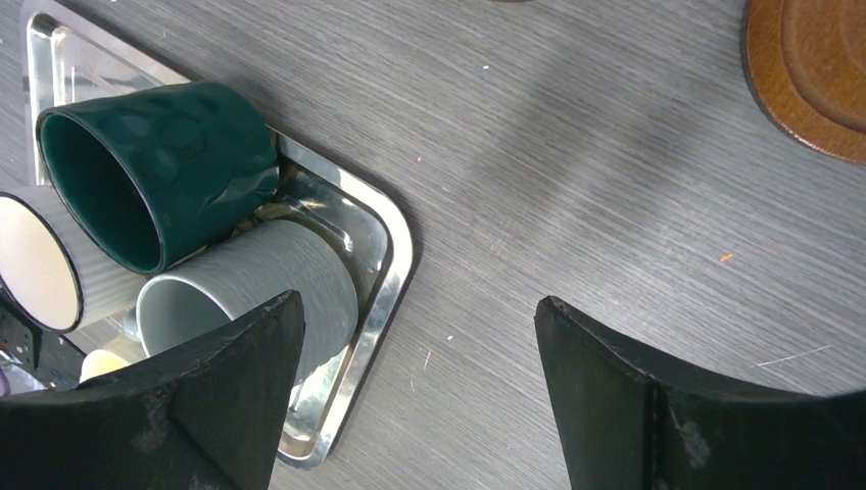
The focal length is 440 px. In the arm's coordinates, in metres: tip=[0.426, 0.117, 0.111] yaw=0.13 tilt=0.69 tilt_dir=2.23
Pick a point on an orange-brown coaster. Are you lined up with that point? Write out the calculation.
Orange-brown coaster: pixel (804, 35)
Going straight down, the gripper lands at: (491, 234)
Offset right in the picture: about 0.113 m
Offset up in the picture: about 0.088 m
Picture right, in the arm's axes = (cos(yaw), sin(yaw)) = (cos(0.13), sin(0.13)) = (0.992, 0.130)
Picture up, in the arm's axes = (-sin(yaw), cos(yaw)) = (-0.130, 0.992)
Move = offset right * picture right + offset up * picture up = 0.113 * (0.992, 0.130) + 0.088 * (-0.130, 0.992) = (0.101, 0.102) m
Goal = tip + move = (0.426, 0.117) + (0.101, 0.102) = (0.527, 0.219) m
Length of the move = sqrt(0.101^2 + 0.102^2) = 0.144 m
Lined up (within 0.02 m)? 0.144 >= 0.02, so no
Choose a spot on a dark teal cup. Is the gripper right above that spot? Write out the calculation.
Dark teal cup: pixel (160, 153)
Going straight down, the gripper lands at: (491, 234)
Offset right in the picture: about -0.139 m
Offset up in the picture: about 0.044 m
Picture right, in the arm's axes = (cos(yaw), sin(yaw)) = (cos(0.13), sin(0.13)) = (0.992, 0.130)
Picture up, in the arm's axes = (-sin(yaw), cos(yaw)) = (-0.130, 0.992)
Move = offset right * picture right + offset up * picture up = -0.139 * (0.992, 0.130) + 0.044 * (-0.130, 0.992) = (-0.144, 0.026) m
Goal = tip + move = (0.426, 0.117) + (-0.144, 0.026) = (0.282, 0.143) m
Length of the move = sqrt((-0.144)^2 + 0.026^2) = 0.146 m
Lined up (within 0.02 m)? 0.146 >= 0.02, so no
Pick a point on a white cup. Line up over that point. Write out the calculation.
White cup: pixel (67, 285)
Going straight down, the gripper lands at: (491, 234)
Offset right in the picture: about -0.218 m
Offset up in the picture: about -0.029 m
Picture right, in the arm's axes = (cos(yaw), sin(yaw)) = (cos(0.13), sin(0.13)) = (0.992, 0.130)
Picture up, in the arm's axes = (-sin(yaw), cos(yaw)) = (-0.130, 0.992)
Move = offset right * picture right + offset up * picture up = -0.218 * (0.992, 0.130) + (-0.029) * (-0.130, 0.992) = (-0.212, -0.057) m
Goal = tip + move = (0.426, 0.117) + (-0.212, -0.057) = (0.214, 0.060) m
Length of the move = sqrt((-0.212)^2 + (-0.057)^2) = 0.220 m
Lined up already (within 0.02 m)? 0.220 >= 0.02, so no
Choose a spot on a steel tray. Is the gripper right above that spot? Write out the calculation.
Steel tray: pixel (82, 65)
Going straight down, the gripper lands at: (491, 234)
Offset right in the picture: about -0.314 m
Offset up in the picture: about 0.098 m
Picture right, in the arm's axes = (cos(yaw), sin(yaw)) = (cos(0.13), sin(0.13)) = (0.992, 0.130)
Picture up, in the arm's axes = (-sin(yaw), cos(yaw)) = (-0.130, 0.992)
Move = offset right * picture right + offset up * picture up = -0.314 * (0.992, 0.130) + 0.098 * (-0.130, 0.992) = (-0.324, 0.056) m
Goal = tip + move = (0.426, 0.117) + (-0.324, 0.056) = (0.102, 0.173) m
Length of the move = sqrt((-0.324)^2 + 0.056^2) = 0.329 m
Lined up (within 0.02 m)? 0.329 >= 0.02, so no
